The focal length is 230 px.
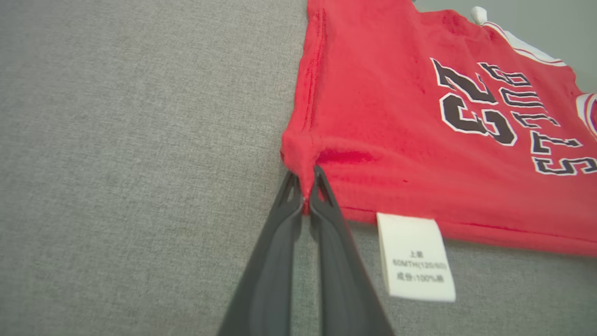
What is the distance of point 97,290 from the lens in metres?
0.121

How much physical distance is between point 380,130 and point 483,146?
10.3 cm

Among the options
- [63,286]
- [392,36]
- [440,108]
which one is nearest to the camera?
[63,286]

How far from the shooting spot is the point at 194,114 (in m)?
0.169

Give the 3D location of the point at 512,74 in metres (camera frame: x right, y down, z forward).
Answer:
(0.266, -0.104, 0.274)

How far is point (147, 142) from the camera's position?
15.5 cm

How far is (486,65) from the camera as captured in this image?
0.887 ft

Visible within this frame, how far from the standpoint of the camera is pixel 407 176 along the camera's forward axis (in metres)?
0.157

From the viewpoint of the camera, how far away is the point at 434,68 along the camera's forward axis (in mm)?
237

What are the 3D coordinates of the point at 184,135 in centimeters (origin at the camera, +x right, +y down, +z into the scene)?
(-8.1, -1.7, 16.1)

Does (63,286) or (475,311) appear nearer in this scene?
(63,286)

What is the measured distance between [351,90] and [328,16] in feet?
0.301

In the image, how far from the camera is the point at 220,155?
16.0cm

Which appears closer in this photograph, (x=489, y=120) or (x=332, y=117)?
(x=332, y=117)

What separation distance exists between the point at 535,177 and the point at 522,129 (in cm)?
5.9

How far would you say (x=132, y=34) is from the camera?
0.623ft

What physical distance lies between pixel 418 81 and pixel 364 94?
0.069 m

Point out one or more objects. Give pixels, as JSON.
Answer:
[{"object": "white care label", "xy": [415, 256]}]
